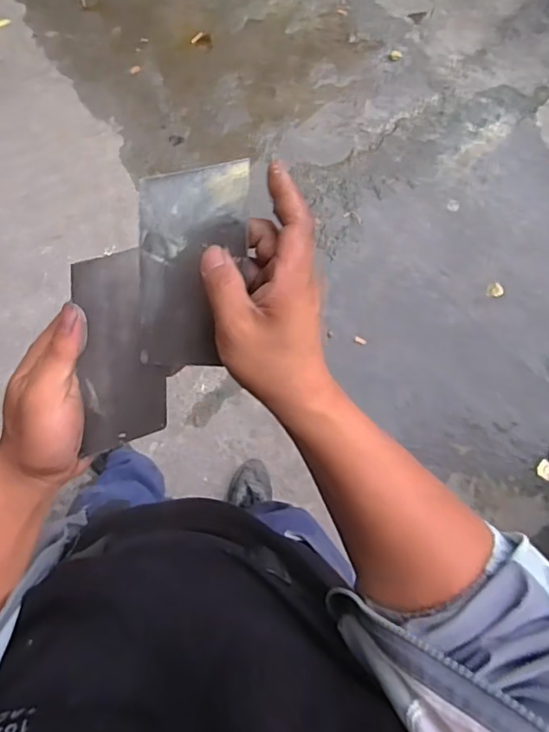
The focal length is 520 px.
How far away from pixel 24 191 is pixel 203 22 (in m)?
0.833

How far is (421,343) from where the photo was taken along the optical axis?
1528 mm

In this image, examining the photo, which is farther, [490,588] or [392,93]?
[392,93]

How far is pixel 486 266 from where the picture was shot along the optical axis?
1.542 m

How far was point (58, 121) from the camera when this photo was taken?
1.500 metres

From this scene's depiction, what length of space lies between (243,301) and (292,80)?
154.4 cm

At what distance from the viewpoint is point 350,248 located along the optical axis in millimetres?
1516

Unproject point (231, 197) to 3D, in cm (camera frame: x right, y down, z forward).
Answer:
(-2.8, -11.1, 32.4)

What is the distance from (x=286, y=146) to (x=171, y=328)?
1.334 metres

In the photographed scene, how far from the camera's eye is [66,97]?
59.42 inches

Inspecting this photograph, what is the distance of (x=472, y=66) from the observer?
1615 mm

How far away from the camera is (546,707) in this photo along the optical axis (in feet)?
0.983

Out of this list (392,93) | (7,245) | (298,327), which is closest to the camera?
(298,327)

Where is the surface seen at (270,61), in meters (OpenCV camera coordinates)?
(-0.006, -1.001, 1.565)

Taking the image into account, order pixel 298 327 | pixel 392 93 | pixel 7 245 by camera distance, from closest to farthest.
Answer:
1. pixel 298 327
2. pixel 7 245
3. pixel 392 93

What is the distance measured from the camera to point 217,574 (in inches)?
13.33

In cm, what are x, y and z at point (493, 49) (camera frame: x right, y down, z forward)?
(70.6, -103.0, 163.9)

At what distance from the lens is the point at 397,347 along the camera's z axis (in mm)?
1519

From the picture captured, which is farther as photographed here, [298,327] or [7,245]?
[7,245]

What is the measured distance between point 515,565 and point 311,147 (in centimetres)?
142.8

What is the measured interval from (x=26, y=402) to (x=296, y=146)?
1430 mm

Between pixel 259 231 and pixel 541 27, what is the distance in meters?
1.914

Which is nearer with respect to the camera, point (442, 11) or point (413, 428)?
point (413, 428)
